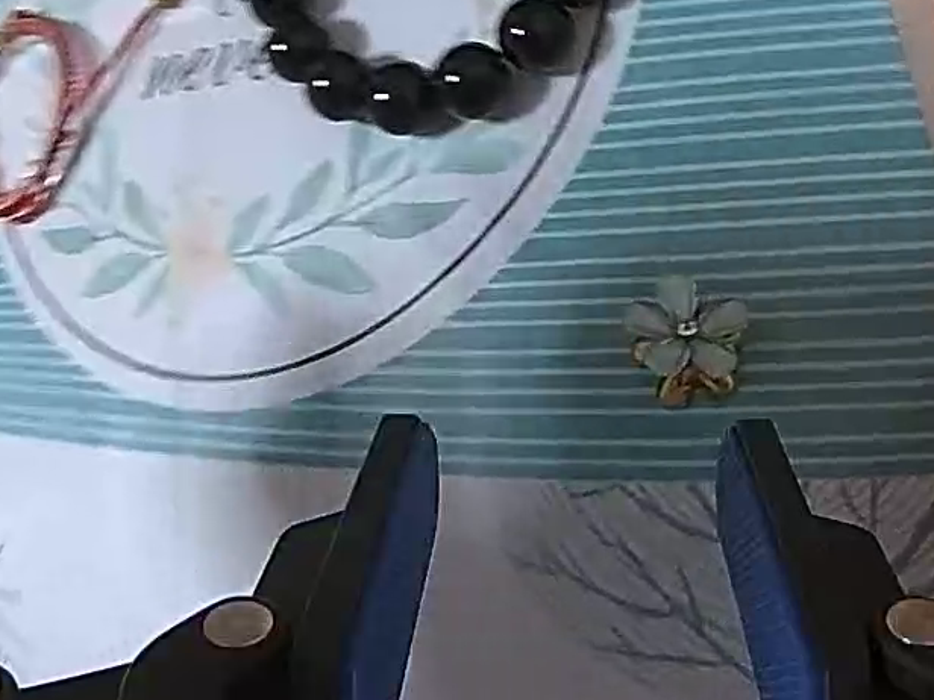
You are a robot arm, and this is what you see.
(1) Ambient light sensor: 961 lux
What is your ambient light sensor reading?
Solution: 961 lux
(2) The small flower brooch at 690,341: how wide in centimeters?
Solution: 2.2 cm
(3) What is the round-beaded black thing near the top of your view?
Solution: It looks like a bracelet made of shiny black beads.
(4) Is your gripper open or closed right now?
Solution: My gripper is open.
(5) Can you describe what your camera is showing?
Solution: My two blue-lined gripper jaws are in front of a teal striped surface with a white round leaf design, on which lie a small flower-shaped ornament, a string of black beads and a reddish cord.
